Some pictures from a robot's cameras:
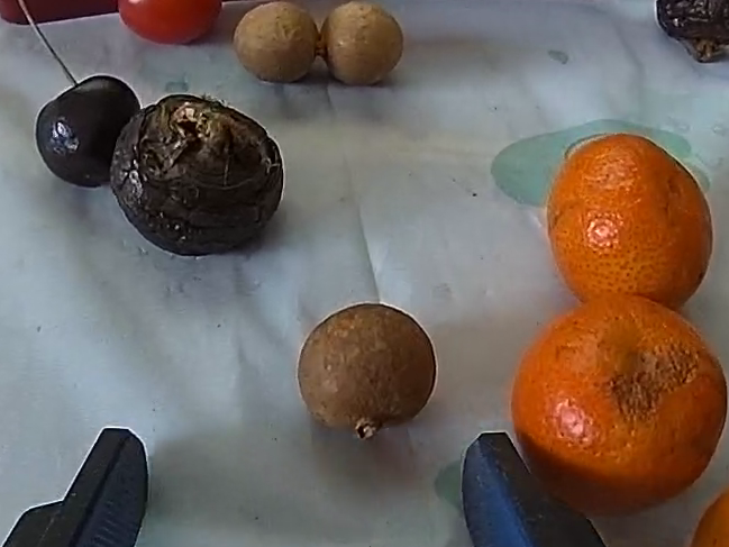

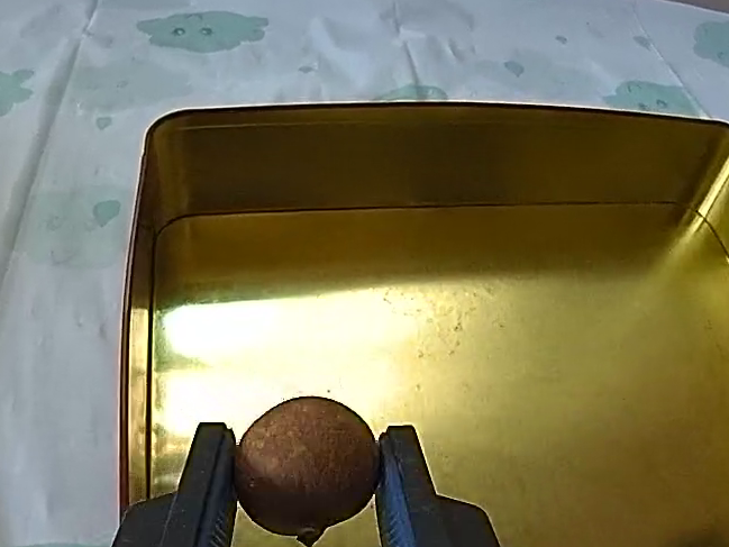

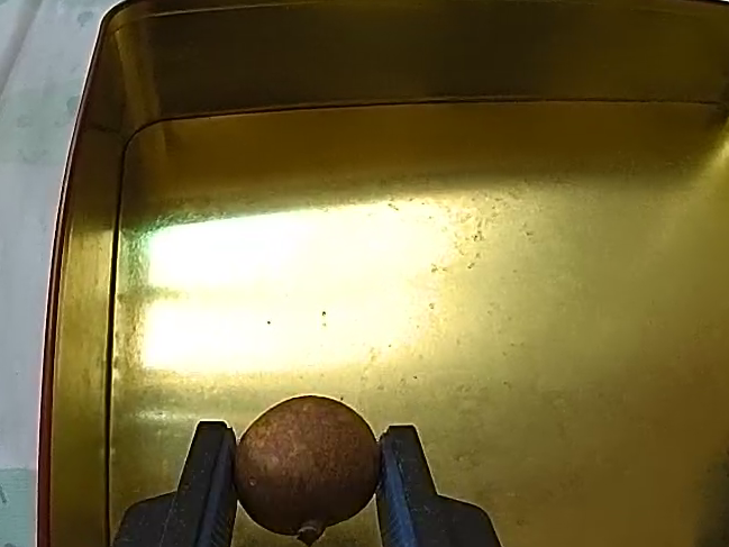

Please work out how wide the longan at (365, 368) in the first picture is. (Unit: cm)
2.6 cm
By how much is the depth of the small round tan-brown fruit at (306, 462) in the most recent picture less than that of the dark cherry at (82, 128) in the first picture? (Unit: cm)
4.7 cm
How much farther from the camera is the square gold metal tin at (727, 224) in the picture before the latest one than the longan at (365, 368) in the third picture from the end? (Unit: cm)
13.4 cm
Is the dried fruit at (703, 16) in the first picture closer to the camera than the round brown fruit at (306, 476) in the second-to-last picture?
No
